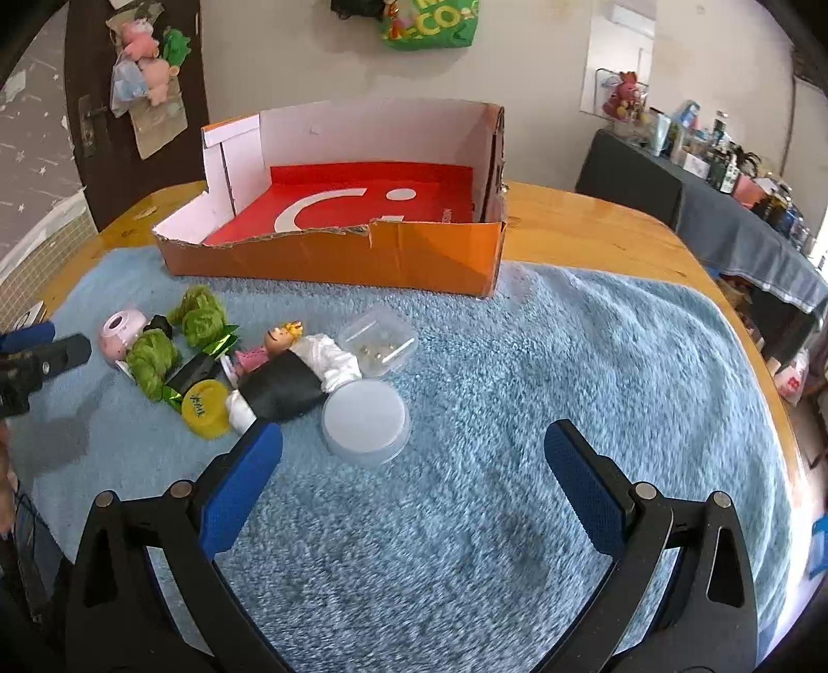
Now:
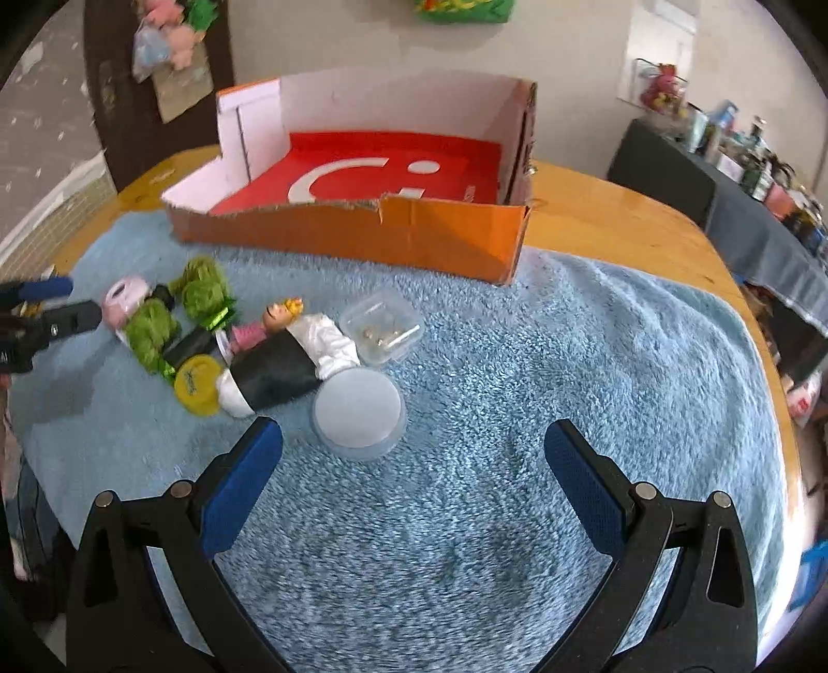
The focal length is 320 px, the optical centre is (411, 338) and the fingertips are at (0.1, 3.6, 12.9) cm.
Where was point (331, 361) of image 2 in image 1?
[336, 374]
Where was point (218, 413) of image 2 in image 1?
[227, 432]
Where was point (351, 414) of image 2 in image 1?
[359, 423]
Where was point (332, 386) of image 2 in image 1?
[338, 398]
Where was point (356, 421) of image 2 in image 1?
[363, 429]
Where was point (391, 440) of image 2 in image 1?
[398, 444]
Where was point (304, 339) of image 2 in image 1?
[307, 357]
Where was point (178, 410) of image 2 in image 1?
[186, 434]
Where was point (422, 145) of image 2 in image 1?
[397, 173]
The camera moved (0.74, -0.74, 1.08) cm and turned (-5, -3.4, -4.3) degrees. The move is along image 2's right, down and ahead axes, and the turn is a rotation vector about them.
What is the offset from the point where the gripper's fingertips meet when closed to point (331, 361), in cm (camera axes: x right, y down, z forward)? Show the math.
Same point in image 1: (336, 374)
Lens distortion: small
Corrected for the turn = (336, 374) rotated by (5, 3.4, 4.3) degrees = (355, 341)
Disparity in x = 355 − 331 = 24 px
Pixels from centre = 355 − 411 = -56 px
Depth = (focal length × move right − pixels from centre × move ahead) ÷ disparity = (320 × 0.74 − (-56) × 1.08) ÷ 24 = (236.8 − (-60.48)) ÷ 24 = 297.28 ÷ 24 = 12.4 cm
Right of the camera = (x − centre x) × depth ÷ focal length = (331 − 411) × 12.4 ÷ 320 = -3.1 cm
Down from the camera = (y − centre y) × depth ÷ focal length = (361 − 338) × 12.4 ÷ 320 = 0.9 cm
From the fingertips = (right, down, depth) − fingertips = (-3.1, 0.9, 12.4) − (0.1, 3.6, 12.9) = (-3.2, -2.7, -0.5) cm
Between the fingers? no
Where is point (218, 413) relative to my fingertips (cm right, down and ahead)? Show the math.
Same point in image 1: (227, 432)
Lens distortion: large, but it mostly cancels out here
Corrected for the turn = (227, 432) rotated by (5, 3.4, 4.3) degrees = (250, 387)
Disparity in x = 250 − 218 = 32 px
Pixels from centre = 250 − 411 = -161 px
Depth = (focal length × move right − pixels from centre × move ahead) ÷ disparity = (320 × 0.74 − (-161) × 1.08) ÷ 32 = (236.8 − (-173.88)) ÷ 32 = 410.68 ÷ 32 = 12.8 cm
Right of the camera ≈ -9.1 cm
Down from the camera ≈ 3.5 cm
From the fingertips = (right, down, depth) − fingertips = (-9.1, 3.5, 12.8) − (0.1, 3.6, 12.9) = (-9.2, -0.1, -0.1) cm
Between the fingers? no
